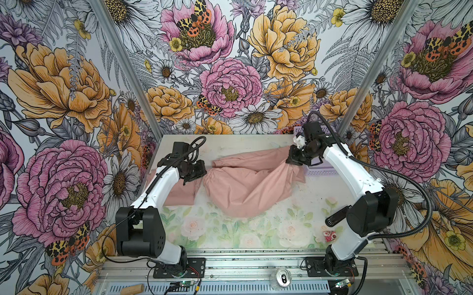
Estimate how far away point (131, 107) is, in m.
0.963
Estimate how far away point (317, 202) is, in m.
0.945
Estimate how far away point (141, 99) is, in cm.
102.4
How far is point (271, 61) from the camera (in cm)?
91.0
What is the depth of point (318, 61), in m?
0.906
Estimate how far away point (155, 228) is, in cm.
43.5
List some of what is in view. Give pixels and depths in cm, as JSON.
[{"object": "small pink red toy", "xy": [329, 236], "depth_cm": 79.7}, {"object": "black remote-like device", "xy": [330, 221], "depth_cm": 87.0}]
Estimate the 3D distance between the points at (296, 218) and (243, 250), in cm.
28.6
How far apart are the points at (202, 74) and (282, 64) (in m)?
0.405
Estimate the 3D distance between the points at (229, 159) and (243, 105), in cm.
33.0
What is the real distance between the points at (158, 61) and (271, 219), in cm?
93.5
